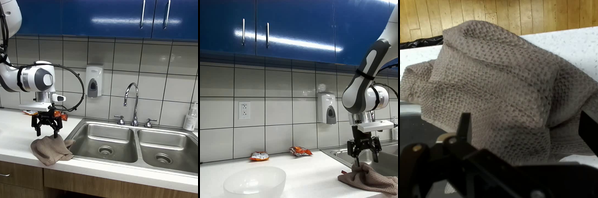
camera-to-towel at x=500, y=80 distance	17.8 cm
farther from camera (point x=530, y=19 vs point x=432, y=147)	Point x=530, y=19
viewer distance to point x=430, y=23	103.6 cm
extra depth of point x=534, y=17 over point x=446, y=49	79.9 cm
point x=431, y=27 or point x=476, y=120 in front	Point x=476, y=120
